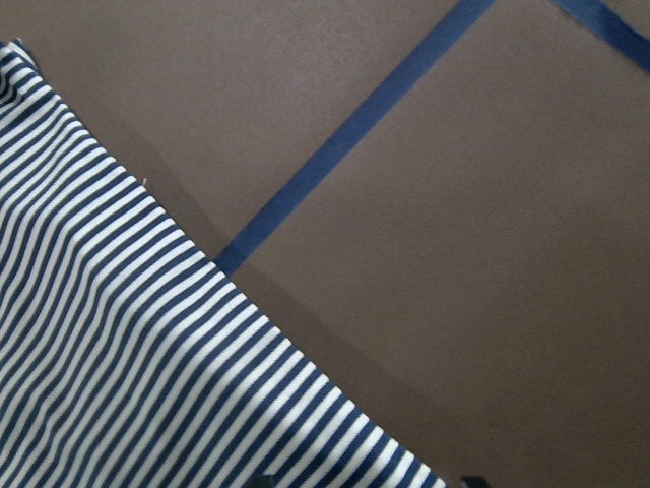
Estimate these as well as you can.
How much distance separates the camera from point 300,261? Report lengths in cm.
18.4 cm
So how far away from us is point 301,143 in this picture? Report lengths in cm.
18.8 cm
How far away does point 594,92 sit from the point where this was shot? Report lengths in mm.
165 mm
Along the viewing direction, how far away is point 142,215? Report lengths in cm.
19.0 cm
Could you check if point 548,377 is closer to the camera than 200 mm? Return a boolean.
true
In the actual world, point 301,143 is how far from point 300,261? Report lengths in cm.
4.7 cm
